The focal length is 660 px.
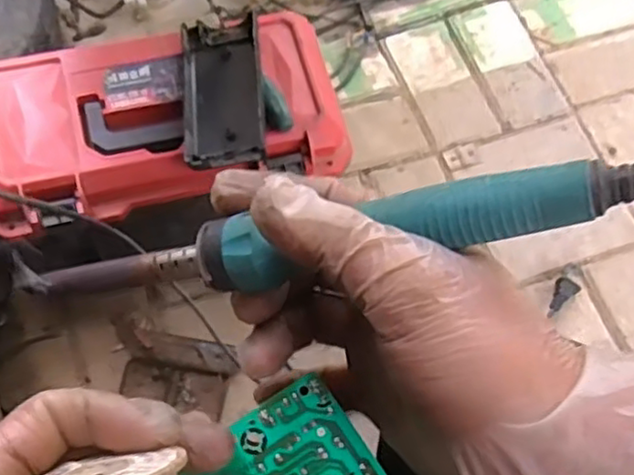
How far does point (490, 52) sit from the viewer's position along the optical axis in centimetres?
94.8

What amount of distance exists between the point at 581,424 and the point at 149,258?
16.2cm

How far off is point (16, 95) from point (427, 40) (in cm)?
54.6

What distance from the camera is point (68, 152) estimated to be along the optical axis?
63.2 centimetres

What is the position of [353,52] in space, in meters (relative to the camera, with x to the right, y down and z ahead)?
(0.046, -0.236, 0.947)

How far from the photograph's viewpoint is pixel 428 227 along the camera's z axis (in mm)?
203

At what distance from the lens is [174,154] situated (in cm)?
62.4

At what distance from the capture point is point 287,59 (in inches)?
27.57

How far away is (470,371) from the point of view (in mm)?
180

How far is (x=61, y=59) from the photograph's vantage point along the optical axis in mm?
675

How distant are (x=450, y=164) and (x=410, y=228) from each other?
69.2cm

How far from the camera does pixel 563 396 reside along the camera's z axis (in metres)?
0.185

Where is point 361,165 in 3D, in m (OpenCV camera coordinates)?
(0.053, -0.083, 0.876)

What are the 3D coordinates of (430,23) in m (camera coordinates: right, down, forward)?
(0.151, -0.279, 0.979)

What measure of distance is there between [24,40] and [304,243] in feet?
2.403

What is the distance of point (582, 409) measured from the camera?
0.184 metres

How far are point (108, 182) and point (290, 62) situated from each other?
218 mm
